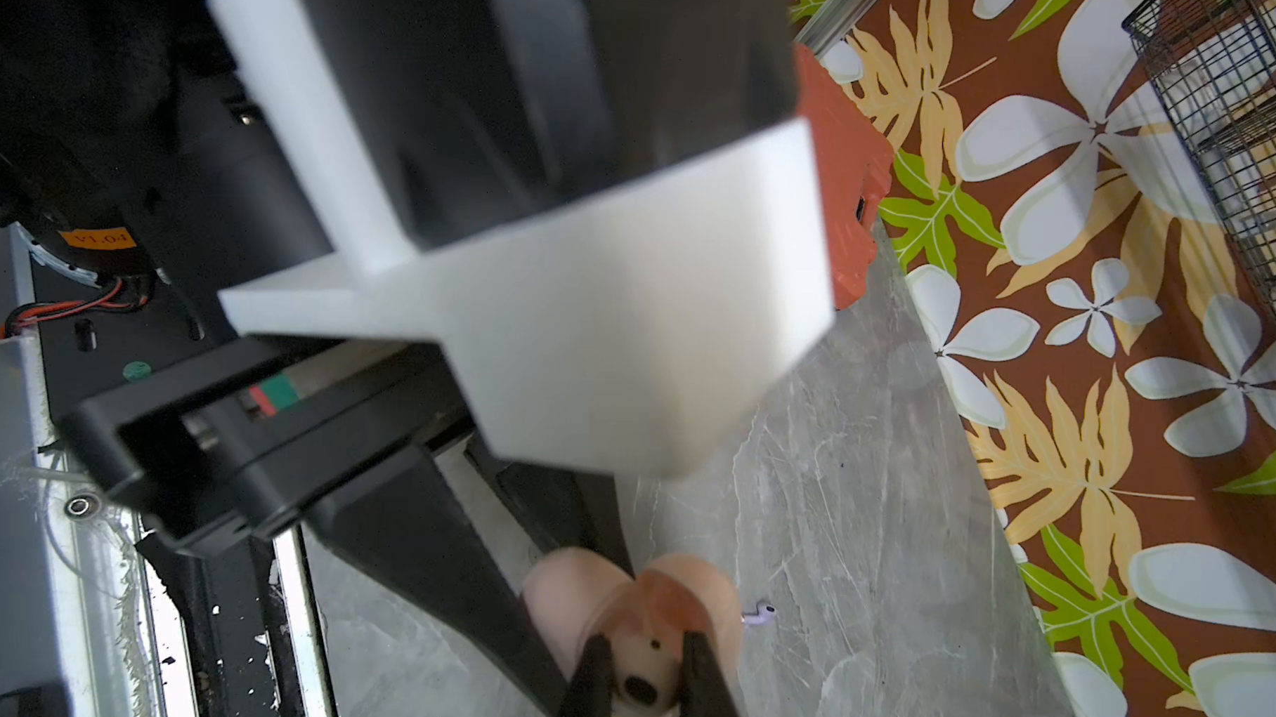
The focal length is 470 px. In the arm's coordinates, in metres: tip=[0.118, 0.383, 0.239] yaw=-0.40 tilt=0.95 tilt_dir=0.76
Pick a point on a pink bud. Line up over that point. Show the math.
Pink bud: at (640, 685)
Where the gripper would land: (638, 663)
Offset right in the picture ≈ -0.001 m
Offset up in the picture ≈ -0.003 m
Picture right, in the arm's axes = (cos(yaw), sin(yaw)) = (cos(-0.40), sin(-0.40)) = (0.921, -0.389)
Picture up, in the arm's axes = (-sin(yaw), cos(yaw)) = (0.389, 0.921)
Move = offset right · picture right + offset up · picture up = -0.001 · (0.921, -0.389) + (-0.003) · (0.389, 0.921) = (-0.002, -0.002) m
Goal = tip + move = (0.118, 0.383) + (-0.002, -0.002) = (0.116, 0.381) m
Distance to move = √((-0.002)² + (-0.002)²) = 0.003 m
Already lined up (within 0.02 m)? 0.003 < 0.02, so yes
